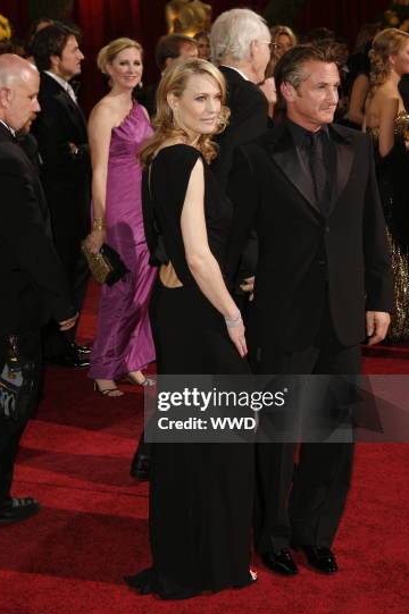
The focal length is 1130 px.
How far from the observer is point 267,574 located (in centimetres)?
352

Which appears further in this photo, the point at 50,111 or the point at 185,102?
the point at 50,111

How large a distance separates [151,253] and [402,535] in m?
1.34

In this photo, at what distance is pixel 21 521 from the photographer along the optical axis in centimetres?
398

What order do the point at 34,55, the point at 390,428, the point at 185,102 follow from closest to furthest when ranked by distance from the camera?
the point at 185,102
the point at 390,428
the point at 34,55

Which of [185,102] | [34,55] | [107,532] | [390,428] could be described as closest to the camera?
[185,102]

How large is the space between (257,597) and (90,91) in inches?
403

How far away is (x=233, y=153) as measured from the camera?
141 inches

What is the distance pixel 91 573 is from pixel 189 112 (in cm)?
146

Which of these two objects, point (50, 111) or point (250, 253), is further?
point (50, 111)

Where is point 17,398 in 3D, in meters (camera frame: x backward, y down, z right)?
(-3.69, 0.30, -0.61)

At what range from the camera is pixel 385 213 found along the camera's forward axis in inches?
256

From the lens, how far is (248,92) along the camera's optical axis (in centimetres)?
392

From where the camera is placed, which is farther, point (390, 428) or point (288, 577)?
point (390, 428)

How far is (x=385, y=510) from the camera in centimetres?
407

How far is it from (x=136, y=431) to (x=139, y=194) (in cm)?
118

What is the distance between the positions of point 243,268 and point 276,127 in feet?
1.50

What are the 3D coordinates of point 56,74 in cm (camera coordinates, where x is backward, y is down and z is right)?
(-591, -122, -78)

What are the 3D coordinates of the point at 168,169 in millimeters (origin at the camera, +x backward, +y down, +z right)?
(-3200, -390, -101)

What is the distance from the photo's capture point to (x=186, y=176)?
317cm

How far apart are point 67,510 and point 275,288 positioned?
1.26 meters

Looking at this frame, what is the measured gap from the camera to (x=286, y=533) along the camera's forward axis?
11.7 ft

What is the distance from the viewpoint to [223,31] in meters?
4.05
